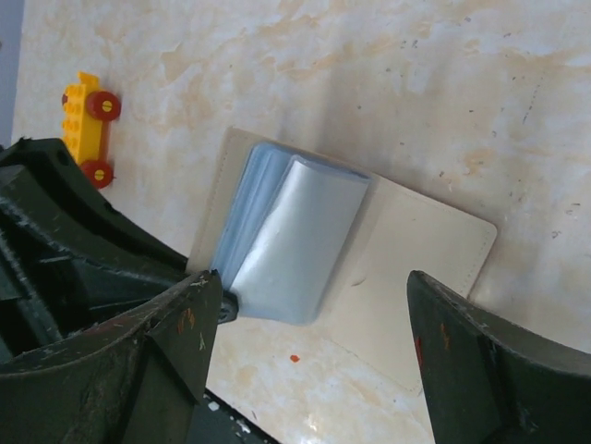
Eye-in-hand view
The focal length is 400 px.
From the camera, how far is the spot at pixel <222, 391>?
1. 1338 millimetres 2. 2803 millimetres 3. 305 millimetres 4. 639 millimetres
3. 305 millimetres
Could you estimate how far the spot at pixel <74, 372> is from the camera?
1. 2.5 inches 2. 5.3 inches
1. 2.5 inches
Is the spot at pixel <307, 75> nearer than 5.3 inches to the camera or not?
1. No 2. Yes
1. No
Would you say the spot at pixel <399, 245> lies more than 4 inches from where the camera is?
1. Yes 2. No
1. Yes
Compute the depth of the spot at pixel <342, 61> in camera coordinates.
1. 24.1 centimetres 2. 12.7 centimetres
1. 24.1 centimetres
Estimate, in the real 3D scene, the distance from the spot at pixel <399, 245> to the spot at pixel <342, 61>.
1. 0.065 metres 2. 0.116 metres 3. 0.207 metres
2. 0.116 metres
